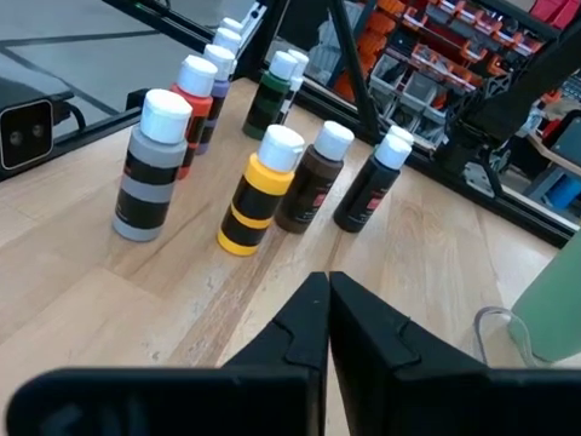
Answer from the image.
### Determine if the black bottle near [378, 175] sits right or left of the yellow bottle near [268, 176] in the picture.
right

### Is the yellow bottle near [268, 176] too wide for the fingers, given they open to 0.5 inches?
yes

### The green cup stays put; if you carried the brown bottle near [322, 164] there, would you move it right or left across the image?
right

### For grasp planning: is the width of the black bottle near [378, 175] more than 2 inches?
no

